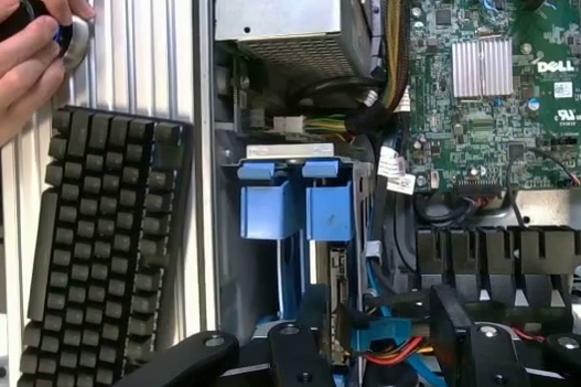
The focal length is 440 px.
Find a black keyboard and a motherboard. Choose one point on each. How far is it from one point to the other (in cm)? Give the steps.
Black keyboard: at (118, 173), depth: about 37.1 cm
Motherboard: at (576, 68), depth: about 32.7 cm
Difference across the image: about 37.9 cm
Depth difference = 37.1 - 32.7 = 4.4 cm
Total distance = sqrt(difference across the image^2 + depth difference^2) = sqrt(37.9^2 + 4.4^2) = 38.2 cm
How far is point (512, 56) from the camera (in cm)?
33.3
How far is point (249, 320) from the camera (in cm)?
25.1
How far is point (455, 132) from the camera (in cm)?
33.7
